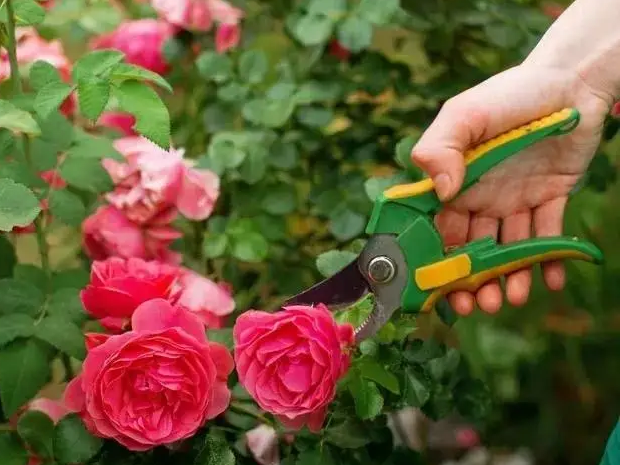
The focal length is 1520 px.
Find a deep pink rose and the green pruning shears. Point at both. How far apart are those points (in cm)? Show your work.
Deep pink rose: pixel (153, 380), depth ≈ 79.2 cm
Green pruning shears: pixel (420, 245), depth ≈ 82.7 cm
Gap in the image plane ≈ 15.9 cm
Depth gap = 82.7 - 79.2 = 3.5 cm
Total distance = √(gap in the image plane² + depth gap²) = √(15.9² + 3.5²) = 16.3 cm
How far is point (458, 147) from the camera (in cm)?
81.3
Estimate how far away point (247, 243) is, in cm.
99.3
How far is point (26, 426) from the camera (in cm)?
84.9
